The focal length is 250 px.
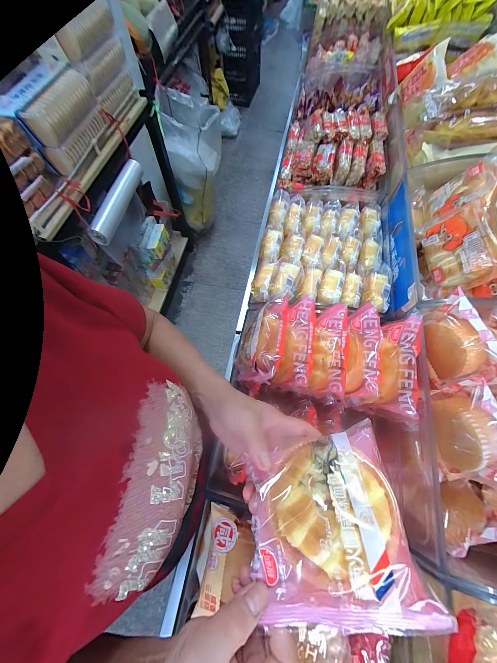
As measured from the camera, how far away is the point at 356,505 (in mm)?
198

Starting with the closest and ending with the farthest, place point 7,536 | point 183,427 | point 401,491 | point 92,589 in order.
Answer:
1. point 7,536
2. point 92,589
3. point 183,427
4. point 401,491

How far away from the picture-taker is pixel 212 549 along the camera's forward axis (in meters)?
0.32

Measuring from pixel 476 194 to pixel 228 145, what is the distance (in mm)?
2432

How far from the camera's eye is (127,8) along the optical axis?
0.98 meters

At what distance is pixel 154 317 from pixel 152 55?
1536mm

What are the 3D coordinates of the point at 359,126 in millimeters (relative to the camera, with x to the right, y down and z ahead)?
(276, -510, 611)

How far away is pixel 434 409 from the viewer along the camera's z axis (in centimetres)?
29.2

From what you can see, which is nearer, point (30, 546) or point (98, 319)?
point (30, 546)

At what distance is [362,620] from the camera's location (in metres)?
0.17

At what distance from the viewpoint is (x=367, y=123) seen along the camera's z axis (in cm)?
61.1

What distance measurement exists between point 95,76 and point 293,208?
2.428 feet

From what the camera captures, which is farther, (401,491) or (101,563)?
(401,491)

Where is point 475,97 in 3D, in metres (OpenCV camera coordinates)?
(0.370, -0.381, 0.400)

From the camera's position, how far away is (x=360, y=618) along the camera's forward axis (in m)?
0.17

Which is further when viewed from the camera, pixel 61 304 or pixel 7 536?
pixel 61 304

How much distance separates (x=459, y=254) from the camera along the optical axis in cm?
36.9

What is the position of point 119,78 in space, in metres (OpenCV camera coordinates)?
(-0.423, -0.827, 0.803)

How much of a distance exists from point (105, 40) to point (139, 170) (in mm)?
322

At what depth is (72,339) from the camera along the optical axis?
21.2 cm

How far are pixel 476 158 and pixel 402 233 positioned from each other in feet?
0.57

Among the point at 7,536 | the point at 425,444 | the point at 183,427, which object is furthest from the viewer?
the point at 425,444

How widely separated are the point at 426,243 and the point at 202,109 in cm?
136.0
